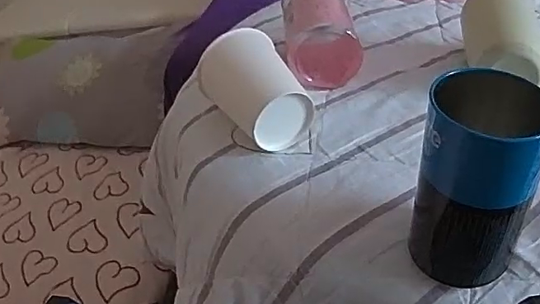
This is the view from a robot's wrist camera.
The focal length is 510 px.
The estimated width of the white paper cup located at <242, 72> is 5.8 cm.
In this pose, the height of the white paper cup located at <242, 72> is 6.5 cm.
